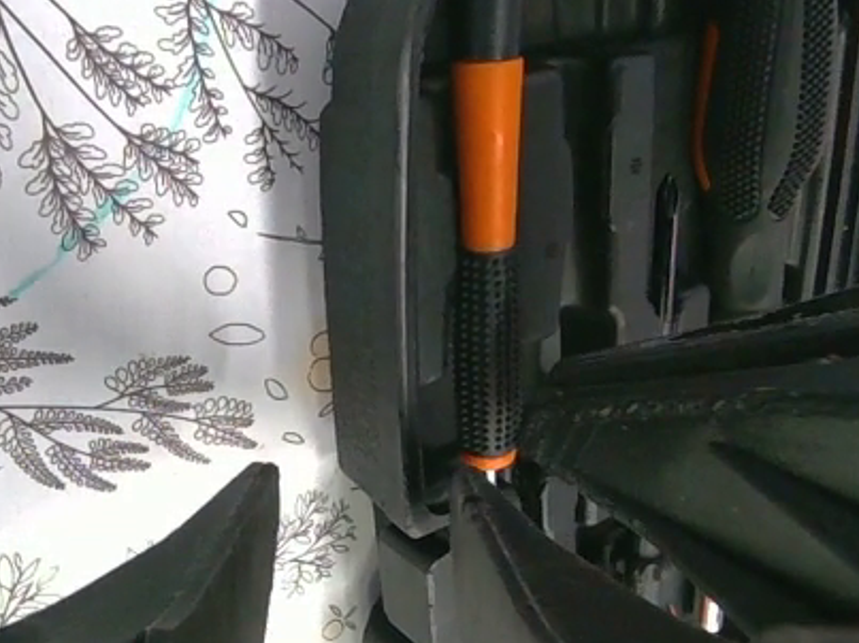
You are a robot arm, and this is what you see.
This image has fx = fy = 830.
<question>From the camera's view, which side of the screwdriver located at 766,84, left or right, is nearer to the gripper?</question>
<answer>left</answer>
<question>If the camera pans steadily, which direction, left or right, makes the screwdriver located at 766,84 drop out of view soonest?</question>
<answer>left</answer>
